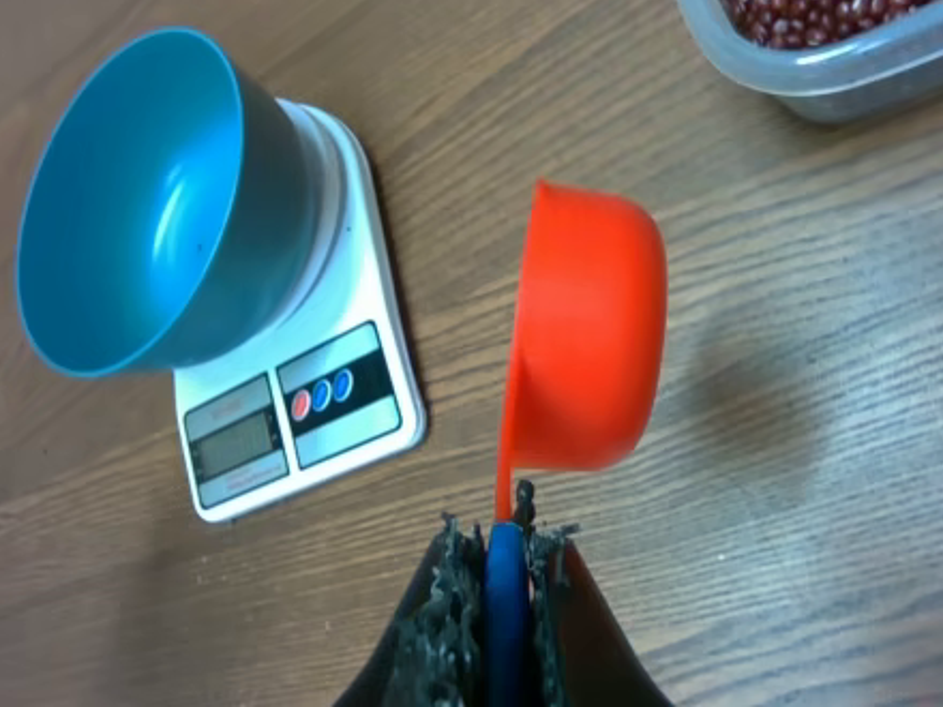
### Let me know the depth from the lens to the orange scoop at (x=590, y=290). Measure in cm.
12.8

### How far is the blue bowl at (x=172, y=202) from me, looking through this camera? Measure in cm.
38.9

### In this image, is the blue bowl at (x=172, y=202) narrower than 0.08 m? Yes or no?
No

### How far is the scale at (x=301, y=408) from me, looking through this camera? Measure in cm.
34.9

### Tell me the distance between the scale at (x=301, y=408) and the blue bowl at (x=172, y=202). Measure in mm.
145

